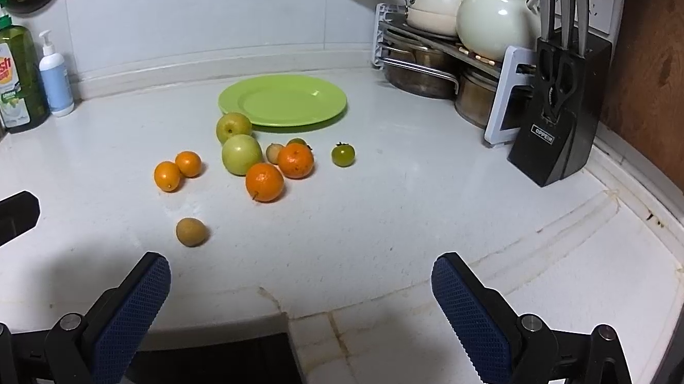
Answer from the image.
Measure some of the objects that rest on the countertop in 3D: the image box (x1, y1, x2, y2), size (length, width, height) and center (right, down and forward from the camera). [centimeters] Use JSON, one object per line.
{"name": "brown round fruit", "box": [176, 218, 208, 247], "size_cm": [2.9, 1.7, 2.3], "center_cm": [-14.0, 4.4, 27.4]}

